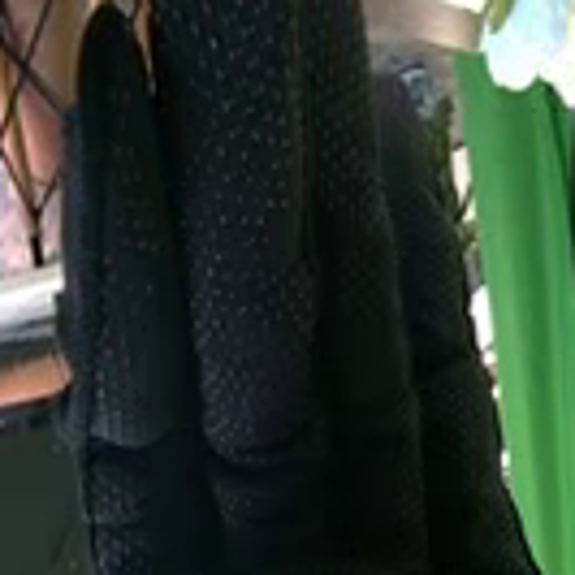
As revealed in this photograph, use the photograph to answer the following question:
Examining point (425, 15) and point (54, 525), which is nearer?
point (425, 15)

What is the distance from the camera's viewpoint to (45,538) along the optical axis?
2.432 ft

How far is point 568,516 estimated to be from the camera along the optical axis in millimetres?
1330

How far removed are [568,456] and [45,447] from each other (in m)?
1.30

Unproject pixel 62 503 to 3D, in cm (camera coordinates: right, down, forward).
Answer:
(-33.7, 18.4, 75.9)

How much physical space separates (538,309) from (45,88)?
4.169 feet

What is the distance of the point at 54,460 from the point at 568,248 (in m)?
1.25

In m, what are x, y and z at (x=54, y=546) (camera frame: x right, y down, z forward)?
(-0.344, 0.217, 0.745)

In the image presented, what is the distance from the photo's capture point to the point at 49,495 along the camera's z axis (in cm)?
75.1

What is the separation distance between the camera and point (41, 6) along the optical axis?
0.93 m

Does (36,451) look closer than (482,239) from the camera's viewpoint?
Yes

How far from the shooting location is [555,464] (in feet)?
4.44

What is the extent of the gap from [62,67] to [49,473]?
43.4 centimetres

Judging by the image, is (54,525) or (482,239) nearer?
(54,525)

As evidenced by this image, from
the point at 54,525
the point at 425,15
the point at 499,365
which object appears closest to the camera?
the point at 425,15

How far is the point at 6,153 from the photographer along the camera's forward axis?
97.2 centimetres

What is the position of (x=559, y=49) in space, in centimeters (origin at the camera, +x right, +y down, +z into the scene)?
(12.4, -6.1, 21.3)

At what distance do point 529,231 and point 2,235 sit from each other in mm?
1307

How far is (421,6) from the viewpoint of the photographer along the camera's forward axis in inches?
10.67

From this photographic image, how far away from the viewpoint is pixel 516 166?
4.490ft

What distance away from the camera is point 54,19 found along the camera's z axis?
924mm

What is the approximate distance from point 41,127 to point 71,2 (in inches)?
6.21

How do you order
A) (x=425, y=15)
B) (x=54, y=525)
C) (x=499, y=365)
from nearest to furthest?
(x=425, y=15) → (x=54, y=525) → (x=499, y=365)
